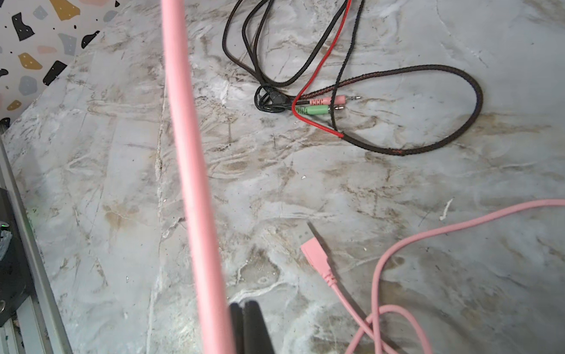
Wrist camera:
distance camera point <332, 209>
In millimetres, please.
257mm, roughly.
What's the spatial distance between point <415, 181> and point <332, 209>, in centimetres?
About 6.9cm apart.
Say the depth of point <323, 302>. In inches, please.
I'd estimate 9.2in.
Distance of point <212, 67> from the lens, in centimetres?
That's 36.8cm.
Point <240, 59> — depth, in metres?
Its depth is about 0.359m.
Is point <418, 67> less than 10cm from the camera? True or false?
false
